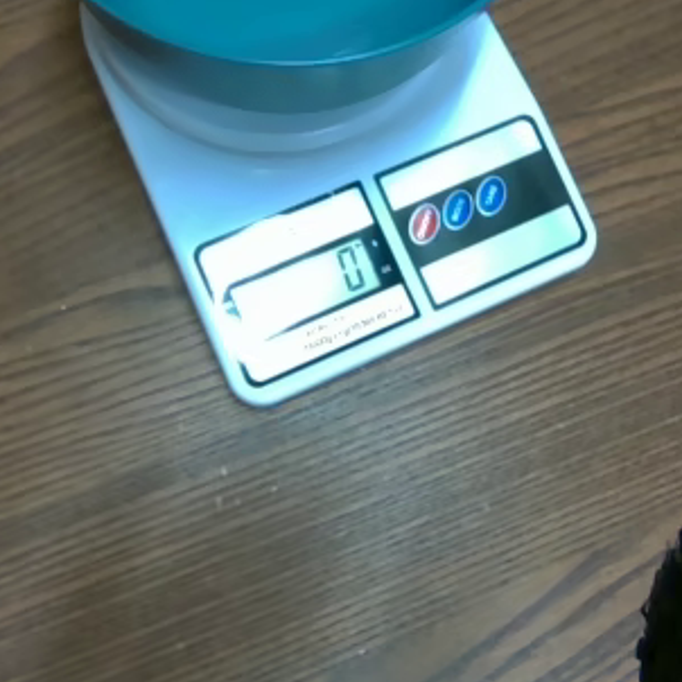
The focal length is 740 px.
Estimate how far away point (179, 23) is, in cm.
26.4
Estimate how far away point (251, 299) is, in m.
0.27
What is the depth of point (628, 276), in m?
0.29
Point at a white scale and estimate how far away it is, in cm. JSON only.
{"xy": [371, 217], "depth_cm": 27.3}
